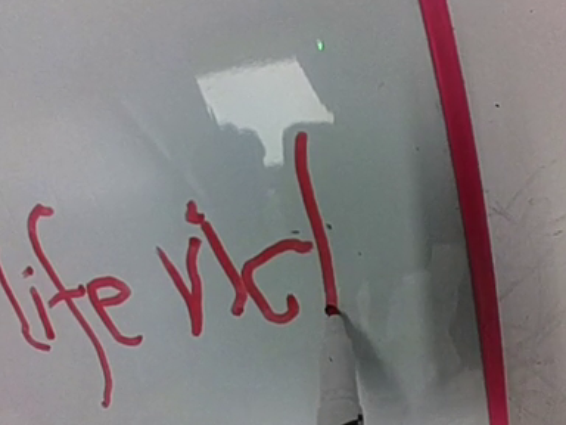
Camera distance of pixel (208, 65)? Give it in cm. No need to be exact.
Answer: 11cm from the camera.
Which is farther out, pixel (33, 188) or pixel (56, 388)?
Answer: That would be pixel (56, 388).
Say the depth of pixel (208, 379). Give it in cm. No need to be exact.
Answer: Approximately 15cm.
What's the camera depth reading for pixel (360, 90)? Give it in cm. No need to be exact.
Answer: I'd estimate 11cm.
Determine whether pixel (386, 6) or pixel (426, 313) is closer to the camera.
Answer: Pixel (386, 6) is nearer.
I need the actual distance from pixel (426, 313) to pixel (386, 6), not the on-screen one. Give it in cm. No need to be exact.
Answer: Roughly 8cm in a straight line.
